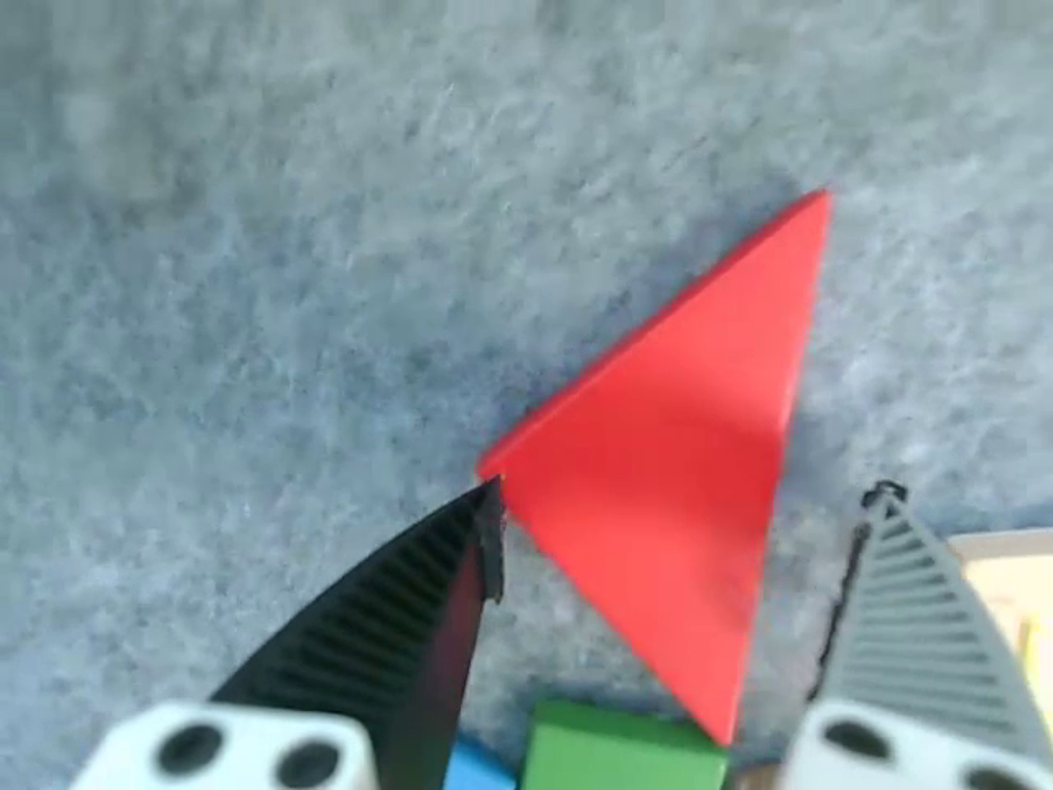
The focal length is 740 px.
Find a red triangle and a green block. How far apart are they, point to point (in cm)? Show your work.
Red triangle: pixel (642, 476), depth ≈ 11.8 cm
Green block: pixel (586, 748), depth ≈ 13.1 cm
Offset across the image ≈ 5.0 cm
Depth offset = 13.1 - 11.8 = 1.3 cm
Straight-line distance = sqrt(offset across the image^2 + depth offset^2) = sqrt(5.0^2 + 1.3^2) = 5.2 cm
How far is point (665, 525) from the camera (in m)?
0.120
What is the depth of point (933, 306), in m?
0.115
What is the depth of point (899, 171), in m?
0.110
